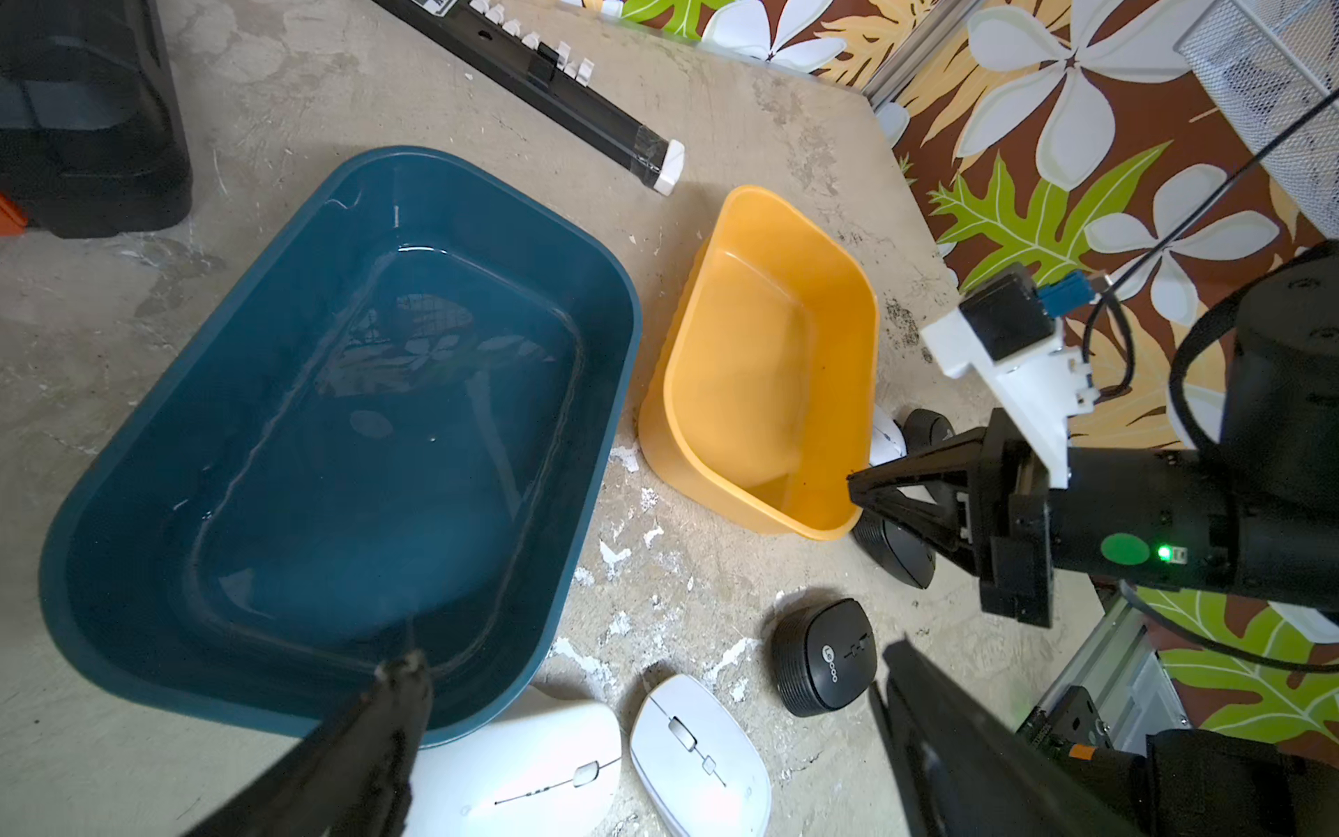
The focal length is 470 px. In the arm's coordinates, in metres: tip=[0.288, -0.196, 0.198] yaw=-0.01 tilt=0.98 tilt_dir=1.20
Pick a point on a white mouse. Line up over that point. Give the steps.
White mouse: at (699, 765)
Where the gripper would land: (525, 655)
Error right in the picture: about 0.107 m
Error up in the picture: about -0.052 m
Picture right, in the arm's axes = (cos(yaw), sin(yaw)) = (cos(-0.01), sin(-0.01)) = (1.000, -0.010)
Picture up, in the arm's axes = (-sin(yaw), cos(yaw)) = (0.010, 1.000)
Move = error right * picture right + error up * picture up = 0.107 * (1.000, -0.010) + (-0.052) * (0.010, 1.000) = (0.106, -0.053) m
New position = tip + move = (0.288, -0.196) + (0.106, -0.053) = (0.394, -0.249) m
Distance to move = sqrt(0.106^2 + (-0.053)^2) = 0.119 m
Lined up before the move (within 0.02 m)? 0.119 >= 0.02, so no
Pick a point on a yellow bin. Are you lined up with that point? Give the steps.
Yellow bin: at (760, 399)
Where the gripper would land: (525, 655)
Error right in the picture: about 0.182 m
Error up in the picture: about 0.173 m
Picture right, in the arm's axes = (cos(yaw), sin(yaw)) = (cos(-0.01), sin(-0.01)) = (1.000, -0.010)
Picture up, in the arm's axes = (-sin(yaw), cos(yaw)) = (0.010, 1.000)
Move = error right * picture right + error up * picture up = 0.182 * (1.000, -0.010) + 0.173 * (0.010, 1.000) = (0.184, 0.171) m
New position = tip + move = (0.288, -0.196) + (0.184, 0.171) = (0.472, -0.025) m
Distance to move = sqrt(0.184^2 + 0.171^2) = 0.251 m
Lined up (within 0.02 m)? 0.251 >= 0.02, so no
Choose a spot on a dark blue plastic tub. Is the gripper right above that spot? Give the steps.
Dark blue plastic tub: at (337, 498)
Where the gripper would land: (525, 655)
Error right in the picture: about -0.087 m
Error up in the picture: about 0.065 m
Picture right, in the arm's axes = (cos(yaw), sin(yaw)) = (cos(-0.01), sin(-0.01)) = (1.000, -0.010)
Picture up, in the arm's axes = (-sin(yaw), cos(yaw)) = (0.010, 1.000)
Move = error right * picture right + error up * picture up = -0.087 * (1.000, -0.010) + 0.065 * (0.010, 1.000) = (-0.086, 0.066) m
New position = tip + move = (0.288, -0.196) + (-0.086, 0.066) = (0.202, -0.130) m
Distance to move = sqrt((-0.086)^2 + 0.066^2) = 0.108 m
Lined up (within 0.02 m)? 0.108 >= 0.02, so no
